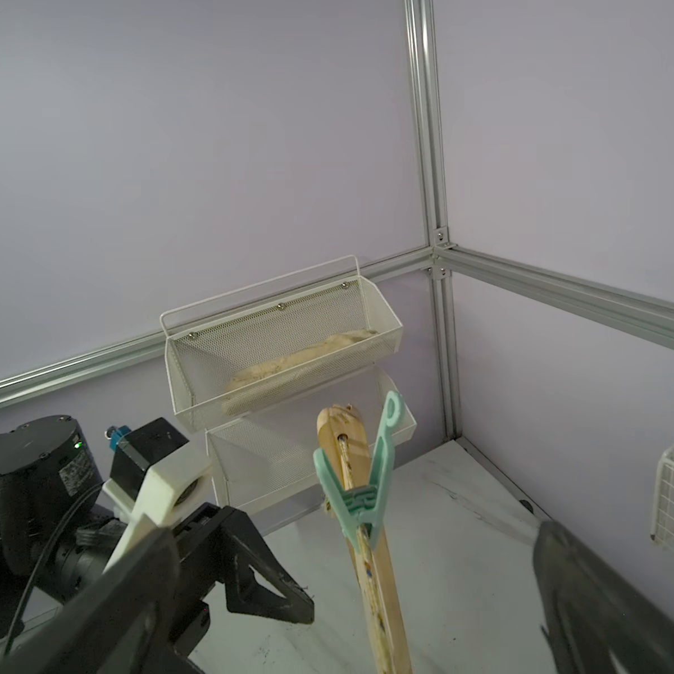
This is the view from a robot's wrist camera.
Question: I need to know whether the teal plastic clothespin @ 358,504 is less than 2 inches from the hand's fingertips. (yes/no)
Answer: No

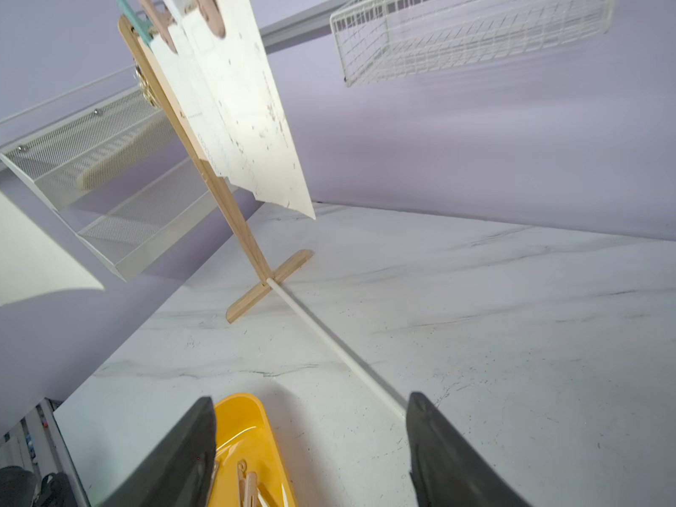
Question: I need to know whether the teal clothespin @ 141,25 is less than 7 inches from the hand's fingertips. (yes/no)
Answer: No

